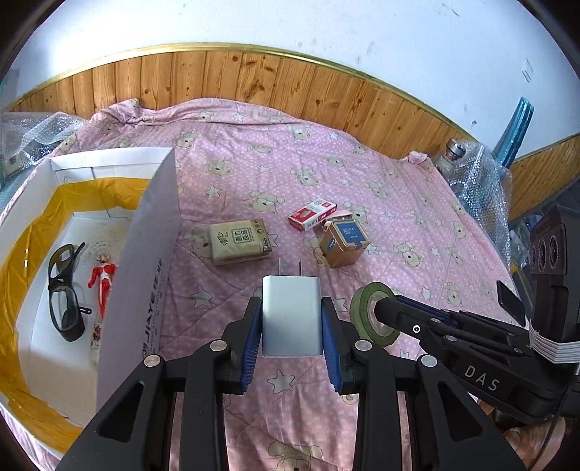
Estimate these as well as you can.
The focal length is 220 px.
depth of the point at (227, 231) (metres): 0.279
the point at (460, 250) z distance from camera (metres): 0.438
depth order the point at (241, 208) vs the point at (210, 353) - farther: point at (241, 208)
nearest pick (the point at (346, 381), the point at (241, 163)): point at (346, 381)
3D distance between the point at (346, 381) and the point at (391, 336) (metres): 0.092
